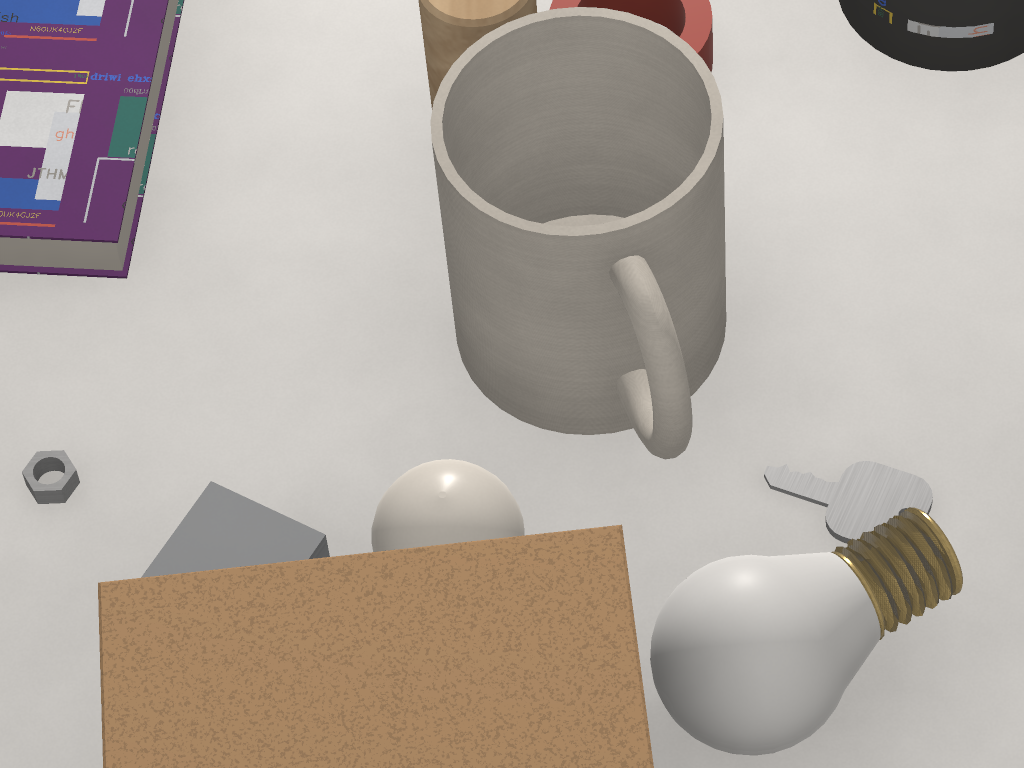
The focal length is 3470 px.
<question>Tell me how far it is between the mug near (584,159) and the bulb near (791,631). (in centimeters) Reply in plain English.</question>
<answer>Roughly 17.1 centimeters in a straight line.</answer>
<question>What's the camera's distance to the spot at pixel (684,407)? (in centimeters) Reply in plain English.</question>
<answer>The spot at pixel (684,407) sits about 87.3 centimeters away.</answer>
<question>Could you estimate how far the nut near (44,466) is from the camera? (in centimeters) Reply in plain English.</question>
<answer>About 94.0 centimeters.</answer>
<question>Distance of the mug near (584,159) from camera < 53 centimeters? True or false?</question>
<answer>false</answer>
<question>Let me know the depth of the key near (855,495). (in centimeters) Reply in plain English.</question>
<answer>Approximately 91.9 centimeters.</answer>
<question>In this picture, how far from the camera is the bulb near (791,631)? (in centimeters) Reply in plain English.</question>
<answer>I'd say 84.6 centimeters.</answer>
